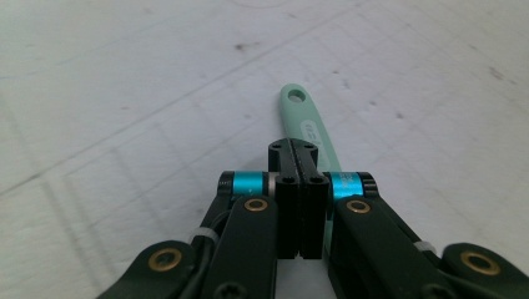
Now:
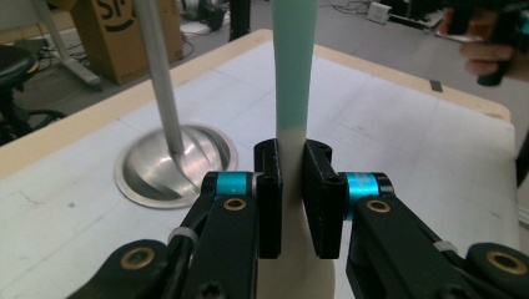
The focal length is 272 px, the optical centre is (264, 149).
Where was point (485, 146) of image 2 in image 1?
out of view
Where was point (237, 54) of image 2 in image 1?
out of view
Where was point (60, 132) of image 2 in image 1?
out of view
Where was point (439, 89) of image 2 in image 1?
out of view
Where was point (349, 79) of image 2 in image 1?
out of view
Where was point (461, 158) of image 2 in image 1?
out of view
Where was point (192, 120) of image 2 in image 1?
out of view
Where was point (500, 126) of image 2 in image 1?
out of view
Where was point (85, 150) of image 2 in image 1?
out of view
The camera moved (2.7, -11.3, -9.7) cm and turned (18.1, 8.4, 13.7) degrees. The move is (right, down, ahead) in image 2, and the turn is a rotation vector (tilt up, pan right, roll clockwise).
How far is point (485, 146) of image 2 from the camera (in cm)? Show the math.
Match in image 1: out of view, so can't triangulate
Depth by eye ≈ 41.8 cm
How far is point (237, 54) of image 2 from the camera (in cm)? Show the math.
Match in image 1: out of view, so can't triangulate
Depth by eye ≈ 61.8 cm
